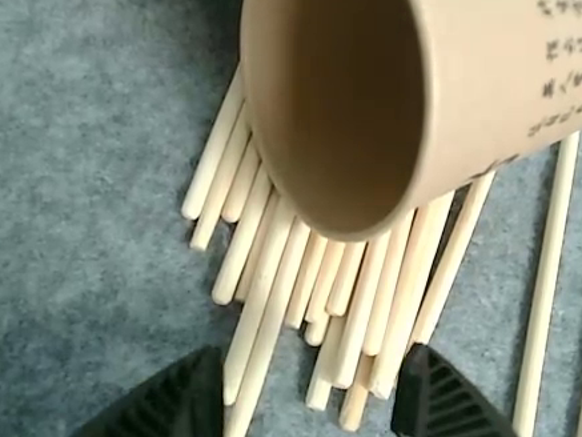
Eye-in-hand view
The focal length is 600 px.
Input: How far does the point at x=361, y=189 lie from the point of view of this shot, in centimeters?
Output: Roughly 16.1 centimeters.
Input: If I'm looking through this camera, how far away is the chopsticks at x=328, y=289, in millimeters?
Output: Roughly 169 millimeters.
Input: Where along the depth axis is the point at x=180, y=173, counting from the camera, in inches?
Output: The point at x=180, y=173 sits about 6.9 inches away.
